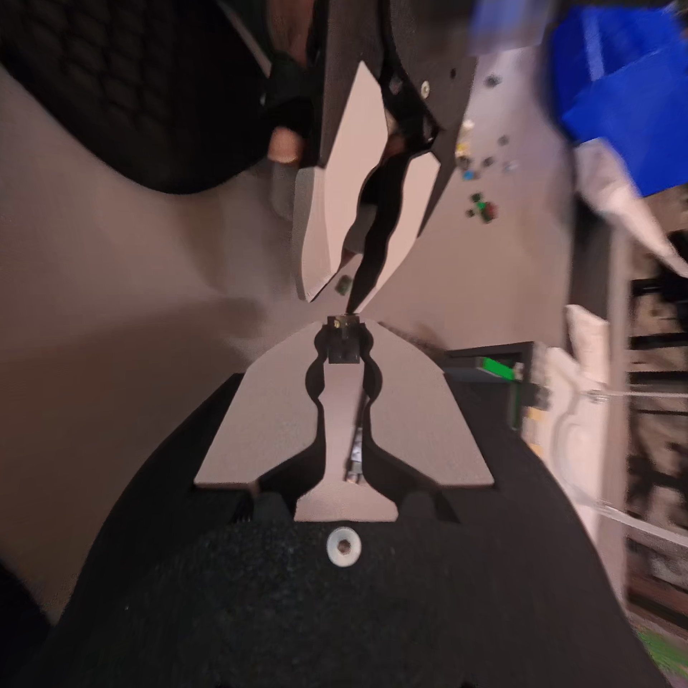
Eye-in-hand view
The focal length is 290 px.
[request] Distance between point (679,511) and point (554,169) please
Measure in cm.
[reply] The distance is about 353.3 centimetres.
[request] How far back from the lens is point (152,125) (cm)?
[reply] Roughly 16.1 centimetres from the viewpoint.
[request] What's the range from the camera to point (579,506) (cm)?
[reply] The depth is 36.4 centimetres.
